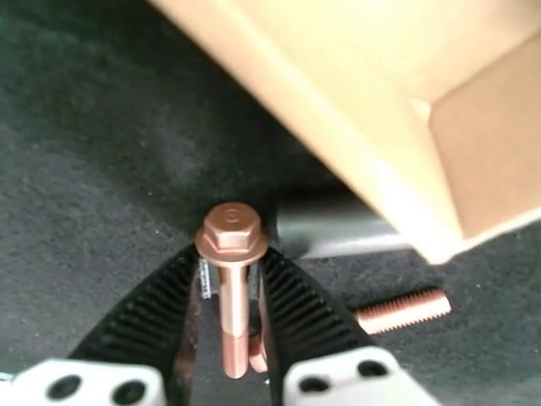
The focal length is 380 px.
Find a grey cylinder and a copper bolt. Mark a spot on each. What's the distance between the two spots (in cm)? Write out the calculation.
Grey cylinder: pixel (322, 226), depth ≈ 9.8 cm
Copper bolt: pixel (230, 240), depth ≈ 10.0 cm
Difference in the image plane ≈ 2.4 cm
Depth difference = 10.0 - 9.8 = 0.2 cm
Distance = sqrt(difference in the image plane^2 + depth difference^2) = sqrt(2.4^2 + 0.2^2) = 2.4 cm
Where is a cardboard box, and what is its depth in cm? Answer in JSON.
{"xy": [414, 95], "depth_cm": 8.1}
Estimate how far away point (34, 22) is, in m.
0.088
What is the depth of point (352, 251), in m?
0.101
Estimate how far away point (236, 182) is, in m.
0.105
